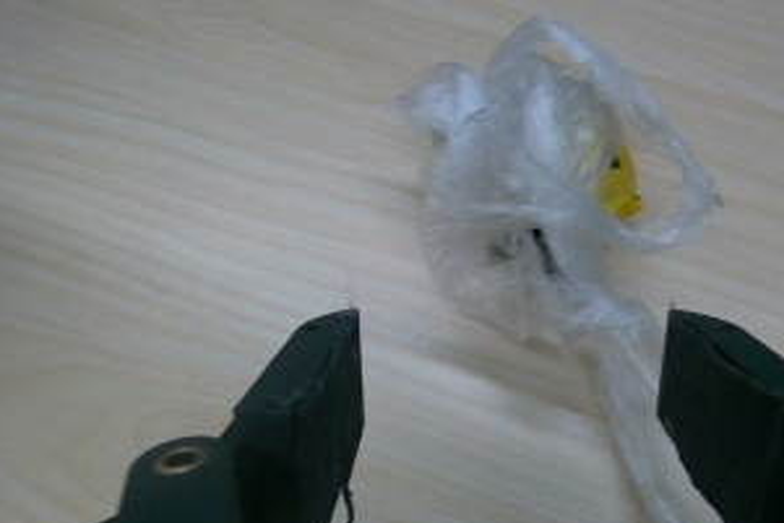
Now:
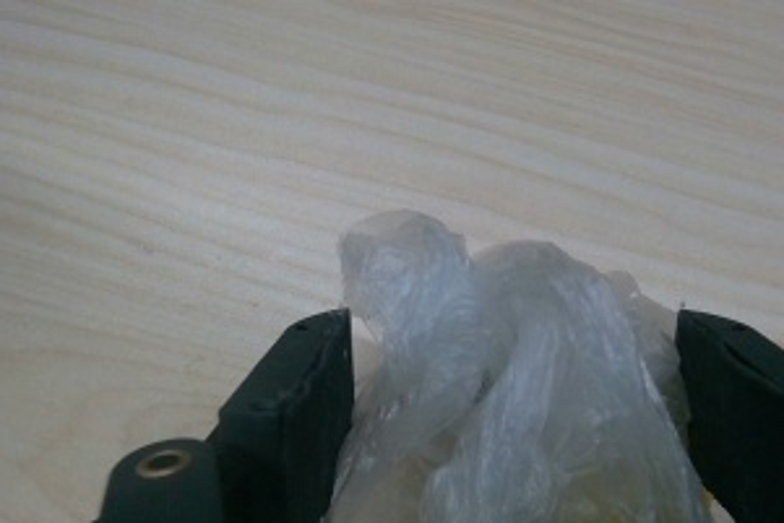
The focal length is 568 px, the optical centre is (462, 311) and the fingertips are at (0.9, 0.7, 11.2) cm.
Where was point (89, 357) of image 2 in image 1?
[113, 374]
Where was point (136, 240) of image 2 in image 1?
[151, 282]
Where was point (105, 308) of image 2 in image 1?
[125, 335]
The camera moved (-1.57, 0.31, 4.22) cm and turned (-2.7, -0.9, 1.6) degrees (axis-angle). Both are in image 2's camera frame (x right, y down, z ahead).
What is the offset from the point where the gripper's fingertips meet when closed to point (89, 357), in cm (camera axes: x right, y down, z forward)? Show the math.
In image 1: (113, 374)
Lens distortion: small
Corrected for the turn = (113, 374) rotated by (2.7, 0.9, -1.6) degrees = (128, 356)
Shift in x = 128 - 89 = 39 px
Pixels from centre = 128 - 462 = -334 px
Depth = (focal length · move right - pixels from centre · move ahead) / shift = (568 · (-1.57) - (-334) · 4.22) / 39 = (-891.76 - (-1409.48)) / 39 = 517.72 / 39 = 13.3 cm
Right of the camera = (x - centre x) · depth / focal length = (89 - 462) · 13.3 / 568 = -8.7 cm
Down from the camera = (y - centre y) · depth / focal length = (357 - 311) · 13.3 / 568 = 1.1 cm
From the fingertips = (right, down, depth) - fingertips = (-8.7, 1.1, 13.3) - (0.9, 0.7, 11.2) = (-9.6, 0.4, 2.1) cm
Would the fingertips close on that exact spot? no
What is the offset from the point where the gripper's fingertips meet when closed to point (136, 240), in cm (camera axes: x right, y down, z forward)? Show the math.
In image 1: (151, 282)
Lens distortion: small
Corrected for the turn = (151, 282) rotated by (2.7, 0.9, -1.6) degrees = (160, 264)
Shift in x = 160 - 136 = 24 px
Pixels from centre = 160 - 462 = -302 px
Depth = (focal length · move right - pixels from centre · move ahead) / shift = (568 · (-1.57) - (-302) · 4.22) / 24 = (-891.76 - (-1274.44)) / 24 = 382.68 / 24 = 15.9 cm
Right of the camera = (x - centre x) · depth / focal length = (136 - 462) · 15.9 / 568 = -9.1 cm
Down from the camera = (y - centre y) · depth / focal length = (240 - 311) · 15.9 / 568 = -2.0 cm
From the fingertips = (right, down, depth) - fingertips = (-9.1, -2.0, 15.9) - (0.9, 0.7, 11.2) = (-10.0, -2.7, 4.7) cm
Would the fingertips close on that exact spot? no
